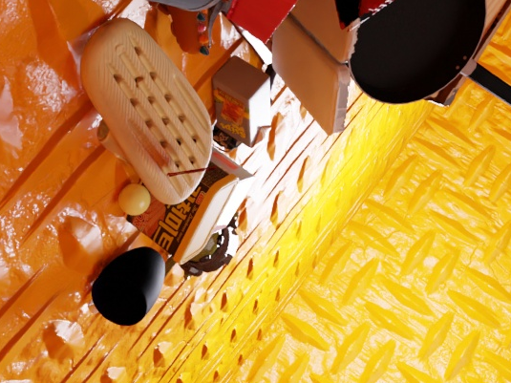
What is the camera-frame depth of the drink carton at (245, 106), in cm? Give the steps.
Edges: (240, 57), (241, 143)
Actual size across the view: about 11.7 cm
Apparent size = sqrt((241 - 240)^2 + (143 - 57)^2) = 86 px
Focal length: about 880 px
Distance = focal length * actual size / apparent size = 880 * 11.7 / 86 = 119.7 cm
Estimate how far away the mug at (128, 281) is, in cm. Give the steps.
Edges: (128, 250), (128, 326)
Actual size across the view: about 10.6 cm
Apparent size = 326 - 250 = 76 px
Distance = focal length * actual size / apparent size = 880 * 10.6 / 76 = 122.7 cm
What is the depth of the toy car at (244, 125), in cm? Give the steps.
Edges: (213, 118), (271, 118)
Actual size across the view: about 8.5 cm
Apparent size = 271 - 213 = 58 px
Distance = focal length * actual size / apparent size = 880 * 8.5 / 58 = 129.0 cm
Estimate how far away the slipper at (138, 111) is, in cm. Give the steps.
Edges: (94, 33), (201, 181)
Actual size across the view: about 19.0 cm
Apparent size = sqrt((201 - 94)^2 + (181 - 33)^2) = 183 px
Distance = focal length * actual size / apparent size = 880 * 19.0 / 183 = 91.4 cm
